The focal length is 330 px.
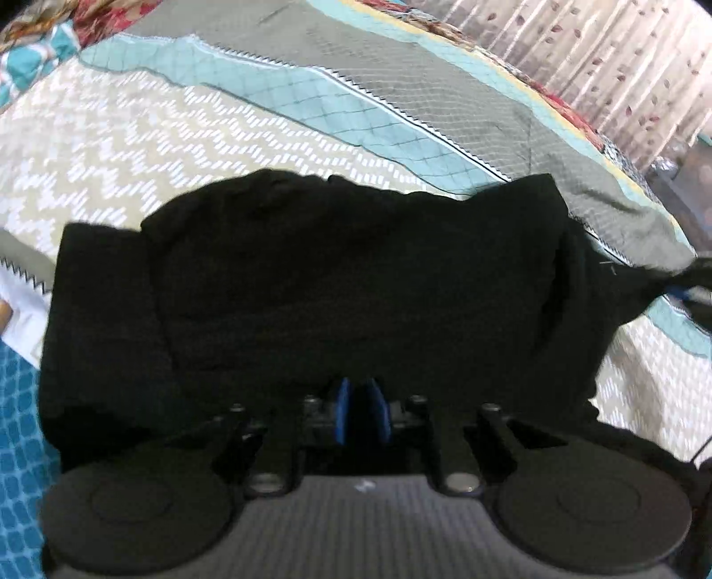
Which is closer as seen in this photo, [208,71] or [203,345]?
[203,345]

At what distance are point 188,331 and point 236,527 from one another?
4.30 inches

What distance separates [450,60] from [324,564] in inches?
24.21

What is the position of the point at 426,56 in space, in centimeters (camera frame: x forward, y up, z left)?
(40.6, 39.2, -9.6)

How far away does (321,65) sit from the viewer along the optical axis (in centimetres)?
31.9

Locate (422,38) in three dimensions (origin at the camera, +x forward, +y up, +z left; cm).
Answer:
(43.2, 46.6, -10.1)

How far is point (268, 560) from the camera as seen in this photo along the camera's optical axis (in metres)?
0.038

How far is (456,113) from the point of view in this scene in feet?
1.230

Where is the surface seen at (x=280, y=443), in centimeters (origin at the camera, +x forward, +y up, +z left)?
(7.2, -3.2, 2.0)

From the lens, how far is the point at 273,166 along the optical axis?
0.774 feet

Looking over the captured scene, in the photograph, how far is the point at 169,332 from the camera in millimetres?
131

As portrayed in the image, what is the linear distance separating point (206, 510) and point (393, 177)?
0.300 metres

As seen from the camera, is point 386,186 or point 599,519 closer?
point 599,519

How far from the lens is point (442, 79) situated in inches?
15.47

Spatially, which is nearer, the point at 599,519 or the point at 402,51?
the point at 599,519

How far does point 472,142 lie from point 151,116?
36.6cm

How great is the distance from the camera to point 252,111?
0.917 ft

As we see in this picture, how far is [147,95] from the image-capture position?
0.235 meters

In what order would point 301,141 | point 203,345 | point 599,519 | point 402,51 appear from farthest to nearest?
point 402,51 → point 301,141 → point 203,345 → point 599,519

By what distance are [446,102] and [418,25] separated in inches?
17.88

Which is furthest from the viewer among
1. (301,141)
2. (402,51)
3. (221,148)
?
(402,51)

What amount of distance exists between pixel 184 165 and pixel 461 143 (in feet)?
1.034

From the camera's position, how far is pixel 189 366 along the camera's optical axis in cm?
12.8
